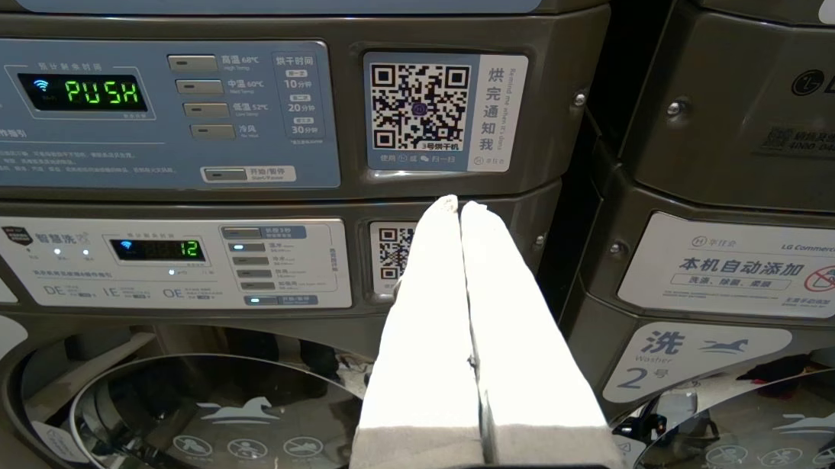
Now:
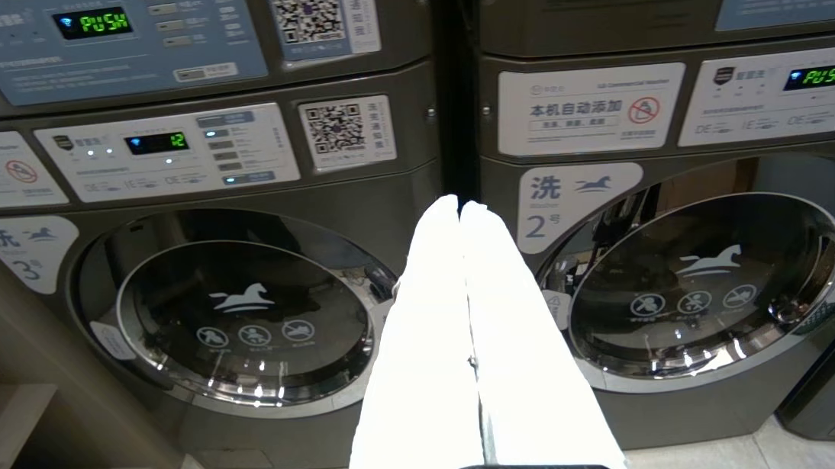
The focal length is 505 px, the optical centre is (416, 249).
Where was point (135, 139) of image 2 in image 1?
[126, 242]
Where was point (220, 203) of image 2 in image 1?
[235, 322]
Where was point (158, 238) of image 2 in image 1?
[140, 347]
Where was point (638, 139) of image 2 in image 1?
[803, 307]
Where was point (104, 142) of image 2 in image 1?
[79, 241]
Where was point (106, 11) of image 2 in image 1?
[108, 78]
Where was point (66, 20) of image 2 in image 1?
[41, 83]
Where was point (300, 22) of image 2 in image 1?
[403, 123]
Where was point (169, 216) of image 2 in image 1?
[161, 327]
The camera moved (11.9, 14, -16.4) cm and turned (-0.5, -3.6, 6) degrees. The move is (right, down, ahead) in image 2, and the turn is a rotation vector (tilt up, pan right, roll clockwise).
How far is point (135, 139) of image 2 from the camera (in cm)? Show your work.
In image 1: (126, 242)
Lens distortion: small
Corrected for the turn = (126, 242) rotated by (0.5, 3.6, -6) degrees = (167, 266)
Disparity in y = 266 - 139 = 127 px
Pixels from centre = 266 - 249 = 17 px
Depth = (focal length × move down - pixels from centre × move ahead) / disparity = (505 × 14 - 17 × (-16.4)) / 127 = (7070 - (-278.8)) / 127 = 7348.8 / 127 = 57.9 cm
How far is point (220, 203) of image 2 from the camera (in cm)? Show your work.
In image 1: (235, 322)
Lens distortion: small
Corrected for the turn = (235, 322) rotated by (0.5, 3.6, -6) degrees = (278, 333)
Disparity in y = 333 - 203 = 130 px
Pixels from centre = 333 - 249 = 84 px
Depth = (focal length × move down - pixels from centre × move ahead) / disparity = (505 × 14 - 84 × (-16.4)) / 130 = (7070 - (-1377.6)) / 130 = 8447.6 / 130 = 65.0 cm
